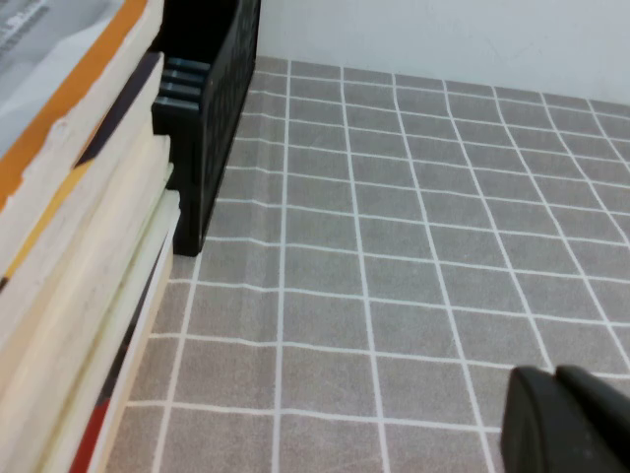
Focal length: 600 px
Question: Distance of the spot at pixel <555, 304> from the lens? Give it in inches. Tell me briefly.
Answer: The z-distance from the camera to the spot at pixel <555, 304> is 14.6 in.

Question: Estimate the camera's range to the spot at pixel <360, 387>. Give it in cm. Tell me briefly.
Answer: From the lens, the spot at pixel <360, 387> is about 29.8 cm away.

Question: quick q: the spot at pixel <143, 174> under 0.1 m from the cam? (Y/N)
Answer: N

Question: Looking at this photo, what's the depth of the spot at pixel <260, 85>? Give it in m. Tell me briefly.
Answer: The z-distance from the camera to the spot at pixel <260, 85> is 0.523 m.

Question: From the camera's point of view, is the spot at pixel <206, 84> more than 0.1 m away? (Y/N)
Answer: Y

